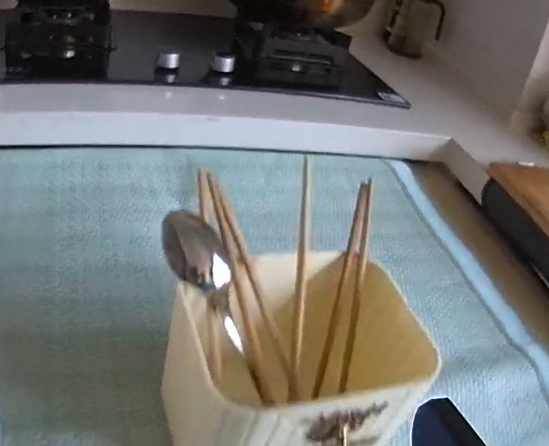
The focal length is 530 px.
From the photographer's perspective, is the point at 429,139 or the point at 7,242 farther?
the point at 429,139

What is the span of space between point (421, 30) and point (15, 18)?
0.92 metres

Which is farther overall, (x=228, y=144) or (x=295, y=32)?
(x=295, y=32)

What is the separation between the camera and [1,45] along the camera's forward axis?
0.78m

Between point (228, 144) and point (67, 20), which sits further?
point (67, 20)

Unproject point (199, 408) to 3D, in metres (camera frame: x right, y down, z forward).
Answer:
(-0.044, 0.112, 0.303)

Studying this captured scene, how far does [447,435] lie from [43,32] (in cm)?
88.2

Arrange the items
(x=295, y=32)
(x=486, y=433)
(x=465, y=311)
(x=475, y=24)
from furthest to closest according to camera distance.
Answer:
(x=475, y=24), (x=295, y=32), (x=465, y=311), (x=486, y=433)

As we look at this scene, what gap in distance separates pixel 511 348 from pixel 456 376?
4.30 inches

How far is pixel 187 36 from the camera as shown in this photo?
38.39 inches

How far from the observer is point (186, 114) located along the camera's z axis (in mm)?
697

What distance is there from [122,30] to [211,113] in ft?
1.23

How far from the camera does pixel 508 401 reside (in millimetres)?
489

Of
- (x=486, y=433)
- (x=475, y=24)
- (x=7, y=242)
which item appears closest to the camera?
(x=486, y=433)

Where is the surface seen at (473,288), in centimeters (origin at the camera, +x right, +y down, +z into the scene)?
(25.4, 7.8, 63.5)

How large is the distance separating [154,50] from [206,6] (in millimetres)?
359

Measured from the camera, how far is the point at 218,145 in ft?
2.40

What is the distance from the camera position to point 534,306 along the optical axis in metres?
0.63

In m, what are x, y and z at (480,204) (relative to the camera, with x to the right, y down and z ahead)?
(0.320, -0.032, 0.775)

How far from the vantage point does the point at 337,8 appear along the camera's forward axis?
867 mm

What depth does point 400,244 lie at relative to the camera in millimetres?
672

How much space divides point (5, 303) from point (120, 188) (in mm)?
226

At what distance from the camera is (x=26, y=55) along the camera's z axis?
761mm
